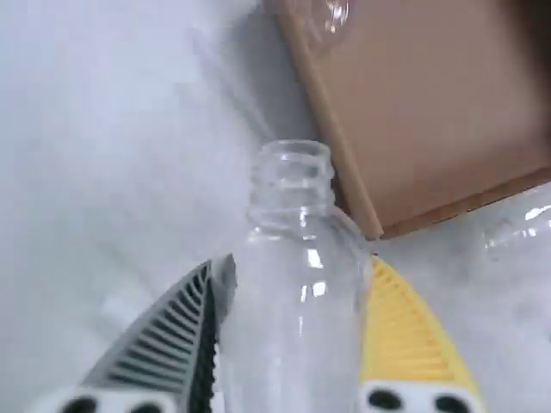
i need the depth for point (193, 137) 212 mm.
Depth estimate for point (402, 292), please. 101 mm.
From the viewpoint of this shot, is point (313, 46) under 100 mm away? No.
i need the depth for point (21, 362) 216 mm.
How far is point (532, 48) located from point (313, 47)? 112 mm.
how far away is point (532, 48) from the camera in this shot 201 mm.
